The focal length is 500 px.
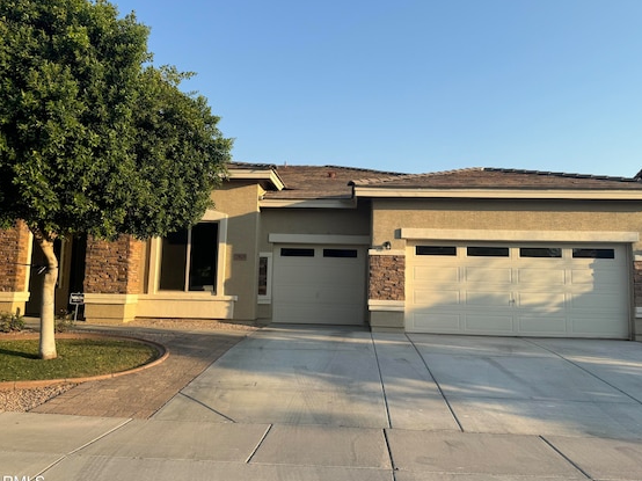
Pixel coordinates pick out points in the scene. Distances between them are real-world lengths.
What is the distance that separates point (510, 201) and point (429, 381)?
6685 mm

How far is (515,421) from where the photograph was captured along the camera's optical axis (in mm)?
6100

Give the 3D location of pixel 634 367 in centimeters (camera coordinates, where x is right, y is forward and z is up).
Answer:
(572, 910, -232)

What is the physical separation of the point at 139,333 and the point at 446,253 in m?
7.84

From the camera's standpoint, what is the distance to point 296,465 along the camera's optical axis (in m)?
4.59

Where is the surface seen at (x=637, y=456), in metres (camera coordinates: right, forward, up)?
(3.21, 5.07, -2.18)

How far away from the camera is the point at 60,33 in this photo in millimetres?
6847

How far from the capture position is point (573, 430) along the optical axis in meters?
5.84

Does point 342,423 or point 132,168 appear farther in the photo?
point 132,168

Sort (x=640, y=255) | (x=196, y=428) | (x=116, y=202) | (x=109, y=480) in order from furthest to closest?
(x=640, y=255), (x=116, y=202), (x=196, y=428), (x=109, y=480)

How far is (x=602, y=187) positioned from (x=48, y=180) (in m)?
12.0

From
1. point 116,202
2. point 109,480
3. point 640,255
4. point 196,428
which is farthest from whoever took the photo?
point 640,255

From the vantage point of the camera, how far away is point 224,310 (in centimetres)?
1357

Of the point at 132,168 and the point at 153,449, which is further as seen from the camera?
the point at 132,168

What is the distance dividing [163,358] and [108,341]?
205 cm

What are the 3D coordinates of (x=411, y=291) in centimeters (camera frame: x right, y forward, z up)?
(235, 1286, -131)

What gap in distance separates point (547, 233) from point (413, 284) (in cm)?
359

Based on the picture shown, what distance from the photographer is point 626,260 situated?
1243 centimetres

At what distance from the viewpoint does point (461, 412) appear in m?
6.41

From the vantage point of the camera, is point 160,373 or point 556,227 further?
point 556,227

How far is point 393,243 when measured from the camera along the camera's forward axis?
1287cm

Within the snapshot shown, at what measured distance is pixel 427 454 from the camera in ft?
16.2

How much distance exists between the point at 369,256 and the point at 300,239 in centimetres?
214
